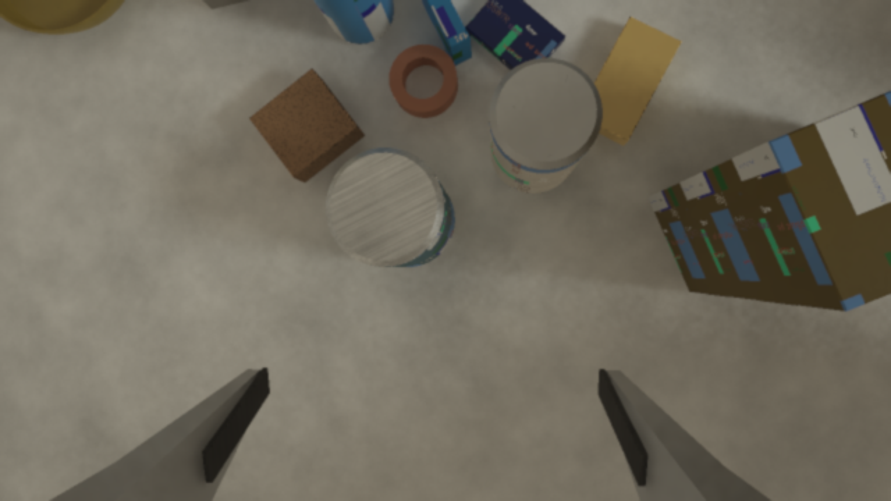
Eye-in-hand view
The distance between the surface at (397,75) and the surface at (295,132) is 89 mm.
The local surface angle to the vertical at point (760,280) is 0°.
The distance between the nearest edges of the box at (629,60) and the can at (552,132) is 6 mm.
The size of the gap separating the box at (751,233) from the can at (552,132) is 61 mm.
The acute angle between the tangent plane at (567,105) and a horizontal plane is 0°.
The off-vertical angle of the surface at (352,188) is 90°.
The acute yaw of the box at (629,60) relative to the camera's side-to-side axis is 62°.
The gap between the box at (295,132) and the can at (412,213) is 38 mm.
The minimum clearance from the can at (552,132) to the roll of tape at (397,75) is 41 mm.
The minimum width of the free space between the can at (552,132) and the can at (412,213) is 41 mm.
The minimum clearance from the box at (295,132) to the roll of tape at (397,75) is 36 mm.
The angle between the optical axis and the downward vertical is 5°.
